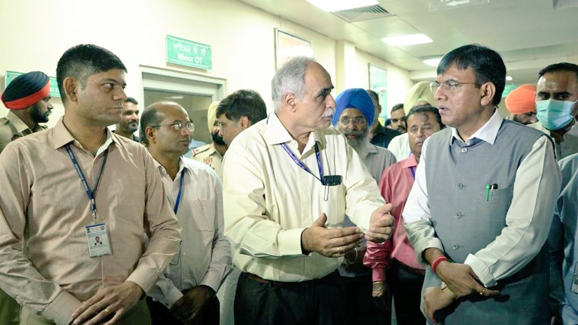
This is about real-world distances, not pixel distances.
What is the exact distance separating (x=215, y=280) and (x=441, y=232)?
123 cm

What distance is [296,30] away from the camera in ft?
25.5

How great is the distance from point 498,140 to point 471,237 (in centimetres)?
43

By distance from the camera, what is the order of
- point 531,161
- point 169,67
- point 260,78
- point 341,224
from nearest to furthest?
point 531,161 < point 341,224 < point 169,67 < point 260,78

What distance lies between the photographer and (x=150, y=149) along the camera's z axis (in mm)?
2652

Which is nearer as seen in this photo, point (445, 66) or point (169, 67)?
point (445, 66)

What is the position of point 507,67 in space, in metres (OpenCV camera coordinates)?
(6.11, -2.66, 12.09)

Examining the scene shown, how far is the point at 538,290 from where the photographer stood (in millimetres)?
1781

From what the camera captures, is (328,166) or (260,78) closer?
(328,166)

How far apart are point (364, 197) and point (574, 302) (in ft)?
3.27

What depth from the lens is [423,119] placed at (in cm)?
303

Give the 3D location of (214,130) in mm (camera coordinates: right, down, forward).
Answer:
(-720, -312, 4164)

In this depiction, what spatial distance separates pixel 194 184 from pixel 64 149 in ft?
2.69

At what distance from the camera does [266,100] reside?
22.9ft

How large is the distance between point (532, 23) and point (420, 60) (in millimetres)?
4654

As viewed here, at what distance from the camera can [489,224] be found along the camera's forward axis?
1789 millimetres

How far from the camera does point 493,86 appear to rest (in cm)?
192

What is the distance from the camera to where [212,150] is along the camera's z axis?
14.3 ft

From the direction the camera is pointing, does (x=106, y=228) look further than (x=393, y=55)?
No

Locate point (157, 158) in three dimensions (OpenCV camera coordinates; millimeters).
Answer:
(-791, -26, 2607)

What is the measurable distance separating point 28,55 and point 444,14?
221 inches

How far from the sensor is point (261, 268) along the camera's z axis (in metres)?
1.90

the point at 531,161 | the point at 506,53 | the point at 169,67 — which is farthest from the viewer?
the point at 506,53
